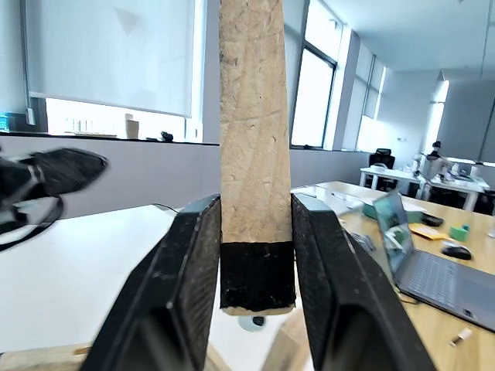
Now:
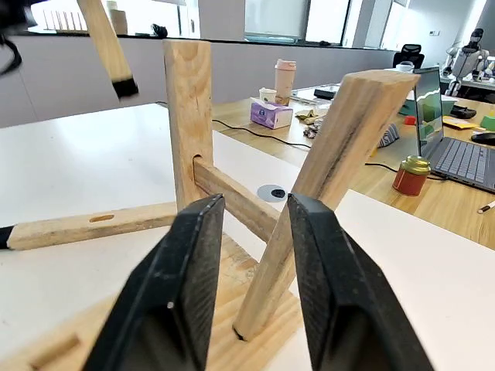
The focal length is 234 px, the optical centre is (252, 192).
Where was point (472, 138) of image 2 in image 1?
[443, 251]
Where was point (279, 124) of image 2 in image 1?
hidden
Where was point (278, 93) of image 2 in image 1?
hidden
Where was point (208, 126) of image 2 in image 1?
hidden
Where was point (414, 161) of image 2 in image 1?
hidden
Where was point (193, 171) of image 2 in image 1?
hidden
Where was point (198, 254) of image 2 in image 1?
on the gripper
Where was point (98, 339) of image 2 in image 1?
on the gripper
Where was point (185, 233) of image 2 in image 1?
on the gripper
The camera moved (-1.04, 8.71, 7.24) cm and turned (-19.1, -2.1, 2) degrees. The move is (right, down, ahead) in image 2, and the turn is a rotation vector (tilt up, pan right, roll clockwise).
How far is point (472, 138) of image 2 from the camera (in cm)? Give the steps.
Same point in image 1: (443, 251)
Lens distortion: small
Without the rotation = (443, 251) rotated by (19.1, 2.1, -2) degrees = (454, 165)
Disparity in y = 165 - 138 = 27 px
Pixels from centre = 165 - 192 = -27 px
Depth = (focal length · move down - pixels from centre · move ahead) / disparity = (234 · 8.71 - (-27) · 7.24) / 27 = (2038.14 - (-195.48)) / 27 = 2233.62 / 27 = 82.7 cm
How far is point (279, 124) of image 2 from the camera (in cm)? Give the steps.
Same point in image 1: hidden, so can't triangulate
Estimated depth ≈ 82.2 cm
